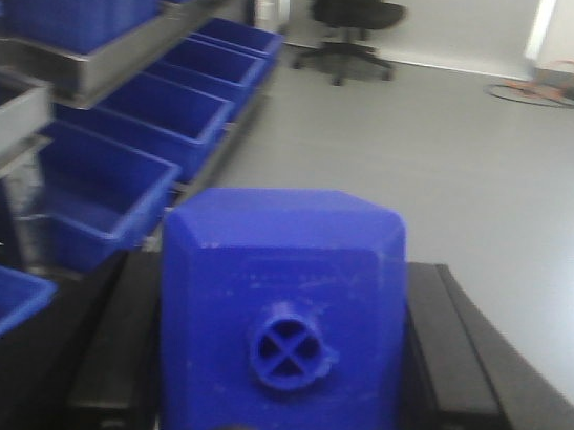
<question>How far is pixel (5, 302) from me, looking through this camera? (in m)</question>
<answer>around 0.872 meters</answer>
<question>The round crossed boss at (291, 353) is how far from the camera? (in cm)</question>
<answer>around 8.8 centimeters</answer>
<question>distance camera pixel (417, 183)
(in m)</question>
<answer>around 2.104 meters</answer>
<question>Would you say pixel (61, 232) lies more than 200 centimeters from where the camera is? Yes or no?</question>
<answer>no</answer>
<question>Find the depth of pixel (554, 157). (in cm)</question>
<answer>around 237.5 centimeters</answer>
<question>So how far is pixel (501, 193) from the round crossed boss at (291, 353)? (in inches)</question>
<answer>around 85.2 inches</answer>
